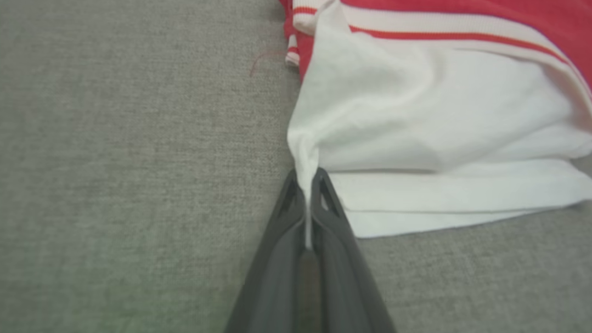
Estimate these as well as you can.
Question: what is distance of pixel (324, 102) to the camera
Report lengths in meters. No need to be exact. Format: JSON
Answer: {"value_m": 0.10}

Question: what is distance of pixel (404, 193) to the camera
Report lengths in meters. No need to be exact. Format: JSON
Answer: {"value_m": 0.10}

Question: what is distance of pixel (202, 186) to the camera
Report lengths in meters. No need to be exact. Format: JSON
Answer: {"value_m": 0.09}

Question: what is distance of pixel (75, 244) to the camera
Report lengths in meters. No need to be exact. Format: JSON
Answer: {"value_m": 0.08}

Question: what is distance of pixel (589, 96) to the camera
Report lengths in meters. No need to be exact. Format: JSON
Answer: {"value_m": 0.10}

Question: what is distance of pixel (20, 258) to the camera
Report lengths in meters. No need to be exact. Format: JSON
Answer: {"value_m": 0.08}

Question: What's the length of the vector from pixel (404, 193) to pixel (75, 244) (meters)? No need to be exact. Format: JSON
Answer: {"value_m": 0.11}

